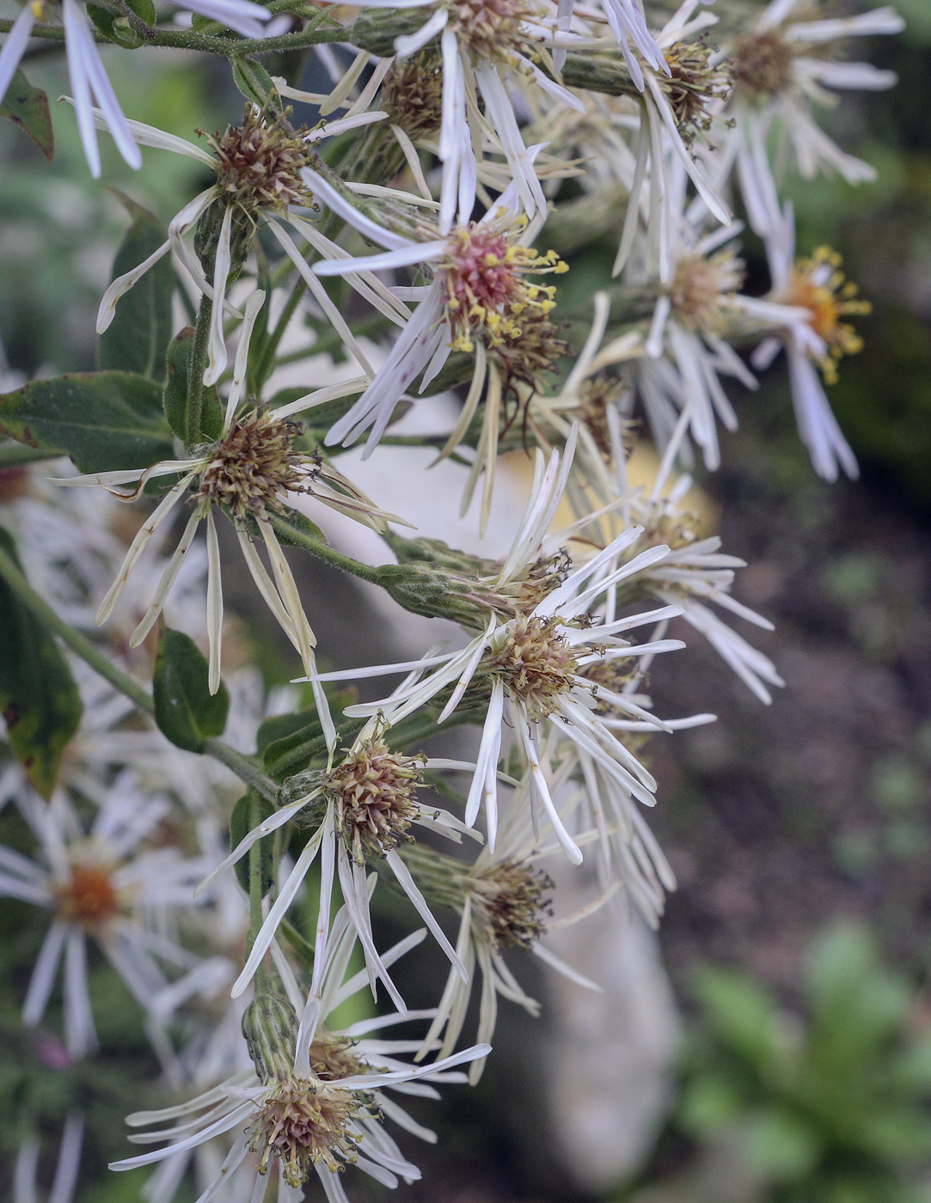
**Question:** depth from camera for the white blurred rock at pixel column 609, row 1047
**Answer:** Roughly 15 inches.

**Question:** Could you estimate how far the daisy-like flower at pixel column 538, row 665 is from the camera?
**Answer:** Somewhere near 6 inches.

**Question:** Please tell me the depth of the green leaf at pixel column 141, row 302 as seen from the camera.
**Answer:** 7 inches or so.

